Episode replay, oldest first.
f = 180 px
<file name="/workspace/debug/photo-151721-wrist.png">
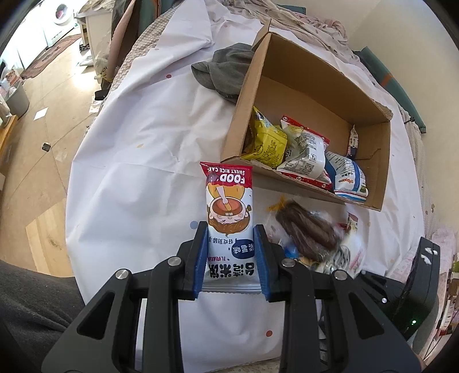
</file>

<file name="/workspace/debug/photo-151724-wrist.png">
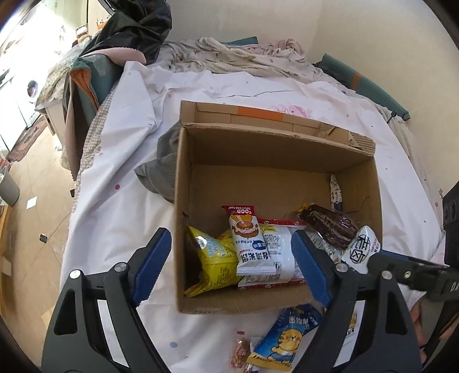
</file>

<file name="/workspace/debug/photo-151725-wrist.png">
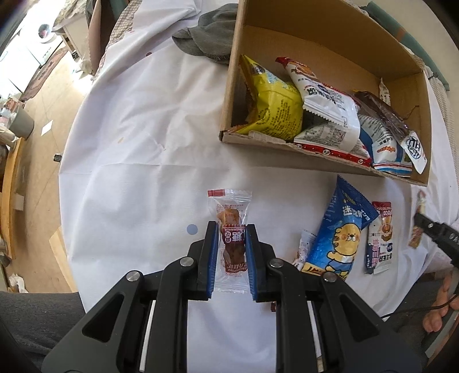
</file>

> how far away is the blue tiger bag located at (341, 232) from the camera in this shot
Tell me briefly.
15.0 cm, roughly.
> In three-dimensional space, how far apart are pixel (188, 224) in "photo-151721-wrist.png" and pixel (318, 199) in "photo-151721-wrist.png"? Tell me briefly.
Best guess: 22.2 cm.
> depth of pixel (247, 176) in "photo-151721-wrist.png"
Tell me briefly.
Approximately 13.3 cm.
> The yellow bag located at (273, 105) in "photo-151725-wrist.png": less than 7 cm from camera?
no
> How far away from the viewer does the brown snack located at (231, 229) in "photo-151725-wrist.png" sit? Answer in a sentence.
I'd say 11.0 cm.
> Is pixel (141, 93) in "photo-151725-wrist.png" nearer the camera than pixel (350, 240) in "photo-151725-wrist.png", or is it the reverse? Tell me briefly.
Looks like pixel (350, 240) in "photo-151725-wrist.png".
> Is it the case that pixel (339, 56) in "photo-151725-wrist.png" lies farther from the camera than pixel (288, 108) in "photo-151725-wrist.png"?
yes
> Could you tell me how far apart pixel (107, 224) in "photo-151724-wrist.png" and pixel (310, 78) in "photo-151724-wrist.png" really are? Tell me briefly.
About 104.6 cm.
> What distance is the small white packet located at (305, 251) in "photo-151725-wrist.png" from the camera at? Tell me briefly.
Maybe 15.7 cm.
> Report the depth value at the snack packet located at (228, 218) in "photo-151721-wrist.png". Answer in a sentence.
The depth is 11.8 cm.
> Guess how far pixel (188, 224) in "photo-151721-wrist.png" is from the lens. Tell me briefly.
Looks like 20.9 cm.
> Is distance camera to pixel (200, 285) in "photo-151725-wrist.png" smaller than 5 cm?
no
